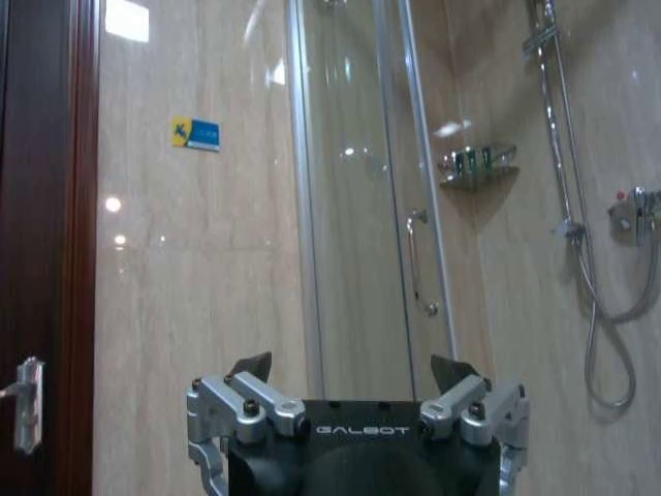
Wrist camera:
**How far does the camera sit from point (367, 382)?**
~78.7 cm

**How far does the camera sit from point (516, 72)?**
~134.8 cm

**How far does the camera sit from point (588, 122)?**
~114.8 cm

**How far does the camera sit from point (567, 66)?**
~119.4 cm

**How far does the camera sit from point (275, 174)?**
~101.4 cm

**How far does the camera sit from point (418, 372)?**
~65.6 cm

